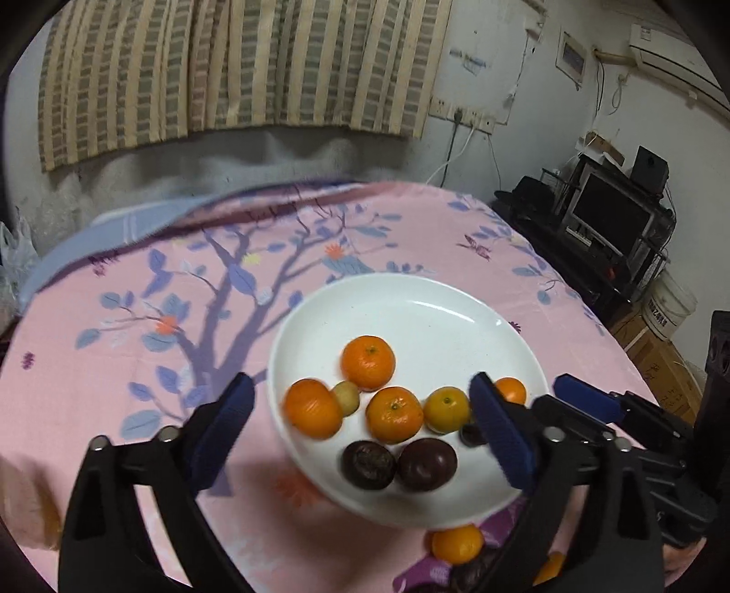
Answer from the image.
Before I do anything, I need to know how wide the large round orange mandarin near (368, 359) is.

approx. 44 mm

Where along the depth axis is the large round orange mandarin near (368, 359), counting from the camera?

approx. 212 mm

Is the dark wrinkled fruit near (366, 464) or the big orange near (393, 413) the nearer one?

the dark wrinkled fruit

